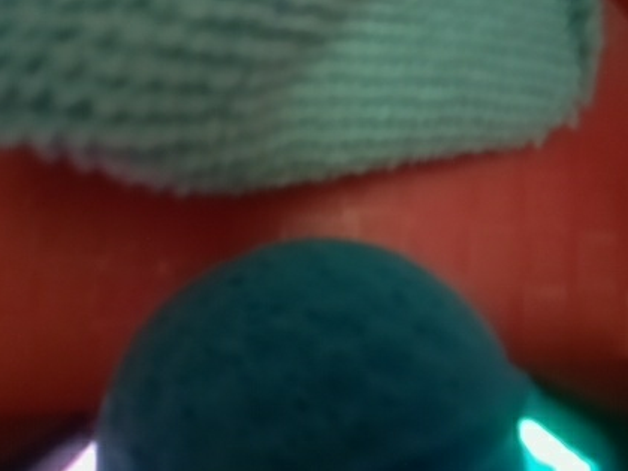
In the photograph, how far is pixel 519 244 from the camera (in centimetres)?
7.4

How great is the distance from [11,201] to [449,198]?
64 mm

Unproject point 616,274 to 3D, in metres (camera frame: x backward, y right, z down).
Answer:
(-0.075, 0.046, 0.006)

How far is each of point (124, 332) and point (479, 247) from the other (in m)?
0.053

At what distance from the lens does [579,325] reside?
0.074 metres

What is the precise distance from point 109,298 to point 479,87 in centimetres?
5.7

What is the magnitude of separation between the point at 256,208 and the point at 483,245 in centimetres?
3.4

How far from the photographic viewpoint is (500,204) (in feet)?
0.244

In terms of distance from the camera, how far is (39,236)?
0.226ft

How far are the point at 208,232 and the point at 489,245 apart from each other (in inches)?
1.63

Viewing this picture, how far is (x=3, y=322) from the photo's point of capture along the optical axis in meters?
0.067

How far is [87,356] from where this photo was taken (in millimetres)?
68

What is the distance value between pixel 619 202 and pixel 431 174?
1.19 inches

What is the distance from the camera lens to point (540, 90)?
0.066 m

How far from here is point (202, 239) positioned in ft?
0.231

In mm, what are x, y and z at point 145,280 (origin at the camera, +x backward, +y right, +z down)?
(-69, -24, 6)

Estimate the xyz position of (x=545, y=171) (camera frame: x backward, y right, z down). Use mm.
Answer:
(-75, 35, -10)

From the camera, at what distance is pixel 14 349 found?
0.067 m
